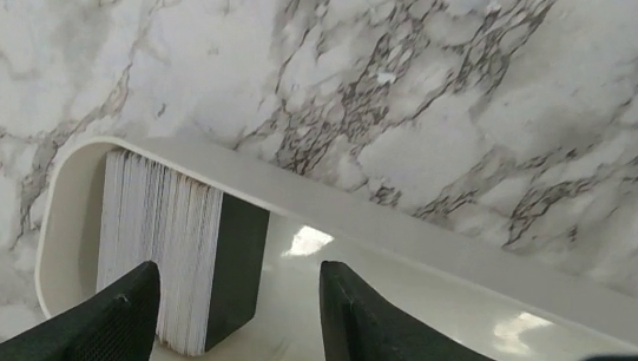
1. distance camera the spot at pixel [381, 6]
(in millimeters) Format: JSON
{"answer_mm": 255}
2. distance camera the spot at pixel [413, 323]
(in millimeters) Format: JSON
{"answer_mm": 98}
3. distance camera the spot at pixel [129, 60]
(in millimeters) Format: JSON
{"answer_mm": 292}
4. distance camera the spot at pixel [565, 150]
(in millimeters) Format: JSON
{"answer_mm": 242}
